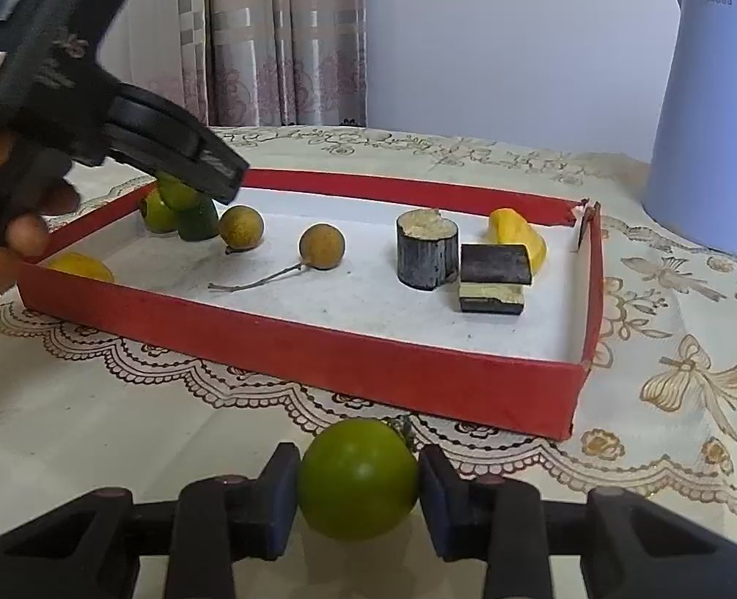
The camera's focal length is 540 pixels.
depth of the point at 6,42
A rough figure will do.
12 cm
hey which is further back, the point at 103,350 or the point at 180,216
the point at 180,216
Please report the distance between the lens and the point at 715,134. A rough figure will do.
36 cm
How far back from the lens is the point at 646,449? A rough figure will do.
19 cm
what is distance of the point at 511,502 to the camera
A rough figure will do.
9 cm
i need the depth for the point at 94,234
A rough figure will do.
35 cm
